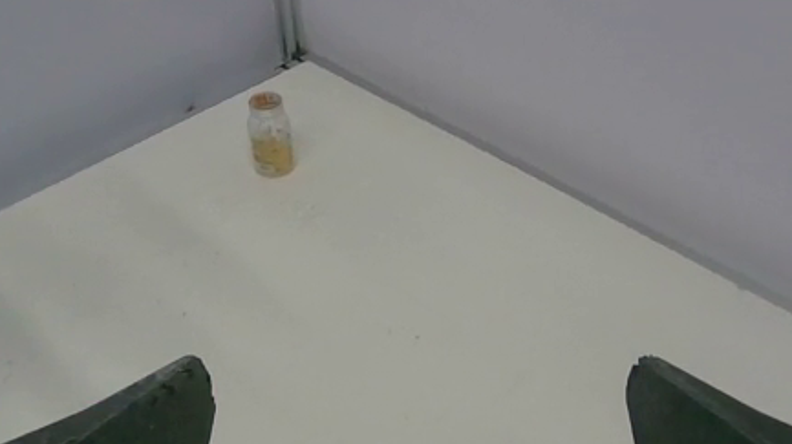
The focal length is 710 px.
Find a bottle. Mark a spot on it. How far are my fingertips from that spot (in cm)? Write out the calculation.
Where the fingertips would meet: pixel (422, 369), depth ≈ 14.9 cm
Bottle: pixel (269, 128), depth ≈ 82.7 cm
Ahead = object depth − fingertip depth = 82.7 − 14.9 = 67.8 cm
Right of the fingertips ≈ -18.4 cm
Down from the fingertips ≈ -19.9 cm
Straight-line distance = √(ahead² + right² + down²) = √(67.8² + (-18.4)² + (-19.9)²) = 73.0 cm
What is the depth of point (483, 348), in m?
0.696
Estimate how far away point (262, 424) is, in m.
0.629
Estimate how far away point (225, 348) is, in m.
0.688
